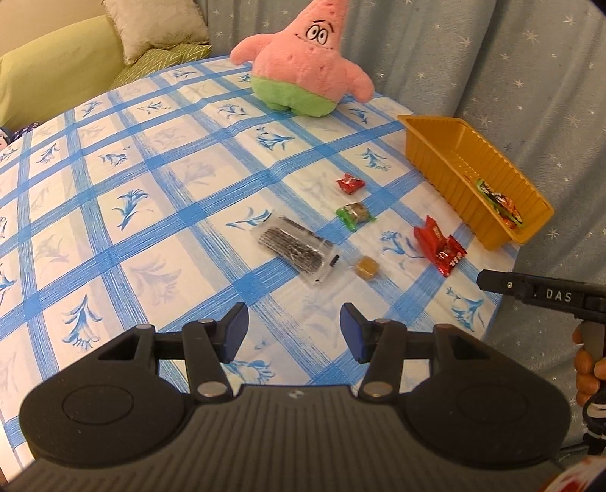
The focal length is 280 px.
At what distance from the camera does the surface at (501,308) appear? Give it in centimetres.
67.9 centimetres.
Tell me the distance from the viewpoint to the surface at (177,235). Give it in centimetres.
28.9 centimetres.
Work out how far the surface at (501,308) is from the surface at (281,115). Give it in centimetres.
81.8 centimetres.
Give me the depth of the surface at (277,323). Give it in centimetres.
24.7 centimetres.
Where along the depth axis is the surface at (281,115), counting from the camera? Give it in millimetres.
459 millimetres.
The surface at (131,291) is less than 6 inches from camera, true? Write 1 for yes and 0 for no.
0
